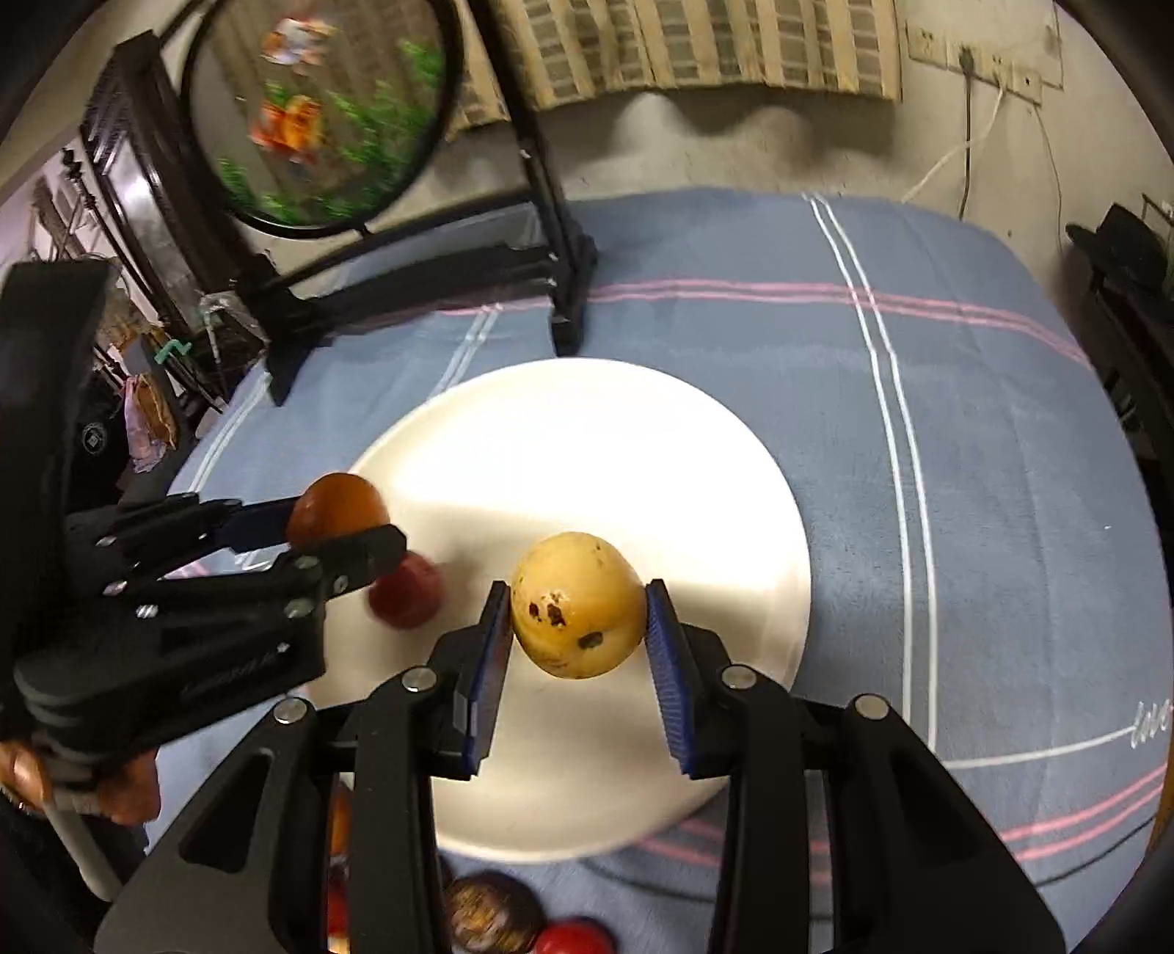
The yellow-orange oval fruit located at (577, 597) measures 3cm across.
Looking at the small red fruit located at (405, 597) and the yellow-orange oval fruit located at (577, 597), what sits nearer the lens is the yellow-orange oval fruit.
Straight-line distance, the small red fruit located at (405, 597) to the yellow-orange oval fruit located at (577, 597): 12cm.
